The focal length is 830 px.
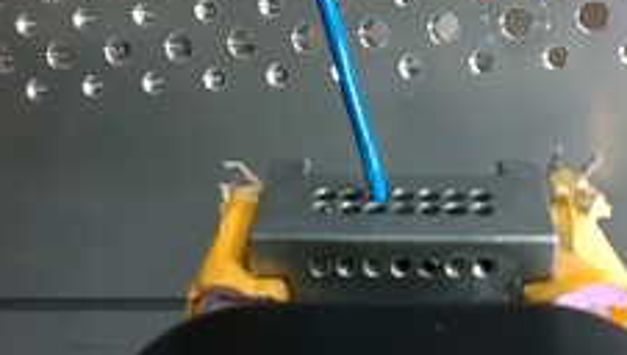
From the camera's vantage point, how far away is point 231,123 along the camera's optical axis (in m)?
0.252

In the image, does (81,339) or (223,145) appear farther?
(81,339)

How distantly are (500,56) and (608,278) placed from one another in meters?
0.118

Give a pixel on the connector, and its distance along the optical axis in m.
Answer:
(398, 228), 0.118 m

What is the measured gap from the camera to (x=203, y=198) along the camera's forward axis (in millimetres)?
260

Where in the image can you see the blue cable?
(328, 6)

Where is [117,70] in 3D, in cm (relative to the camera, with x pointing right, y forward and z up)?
(-5.9, 26.0, 3.3)

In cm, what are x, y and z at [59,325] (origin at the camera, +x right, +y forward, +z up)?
(-8.3, 28.6, -4.9)

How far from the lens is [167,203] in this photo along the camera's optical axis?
264 millimetres

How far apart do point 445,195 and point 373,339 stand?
0.045 metres

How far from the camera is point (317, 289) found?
0.123 meters

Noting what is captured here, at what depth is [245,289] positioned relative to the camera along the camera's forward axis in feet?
0.392

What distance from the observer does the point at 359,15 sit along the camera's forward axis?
234 millimetres

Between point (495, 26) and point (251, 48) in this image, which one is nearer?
point (495, 26)

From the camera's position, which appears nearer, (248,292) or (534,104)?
(248,292)

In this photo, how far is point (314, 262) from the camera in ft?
0.397

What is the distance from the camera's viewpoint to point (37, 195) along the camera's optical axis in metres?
0.278

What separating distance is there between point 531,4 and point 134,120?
125 mm

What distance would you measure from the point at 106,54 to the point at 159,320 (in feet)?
0.280
